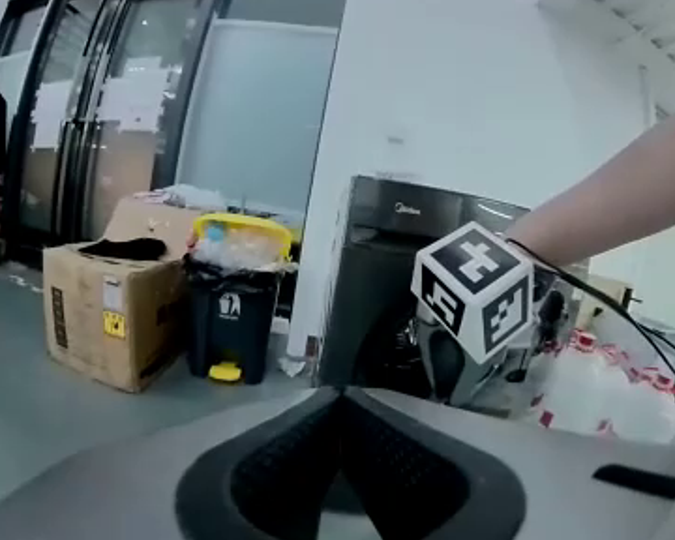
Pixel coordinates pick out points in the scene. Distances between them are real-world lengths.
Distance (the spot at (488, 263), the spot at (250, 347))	1138mm.
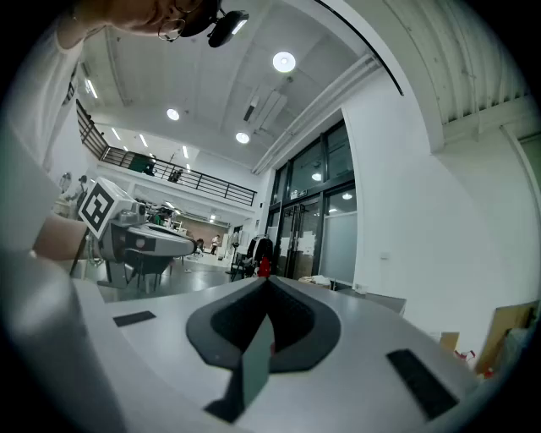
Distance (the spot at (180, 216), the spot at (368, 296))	8567mm.
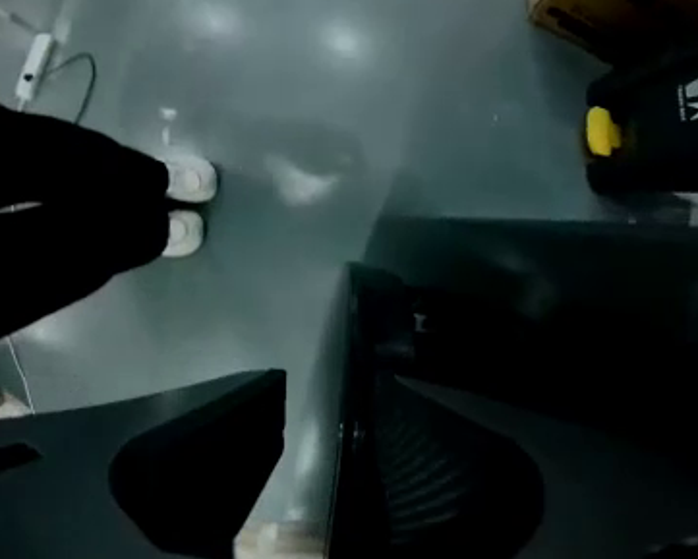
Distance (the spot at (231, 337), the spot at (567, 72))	1202mm.
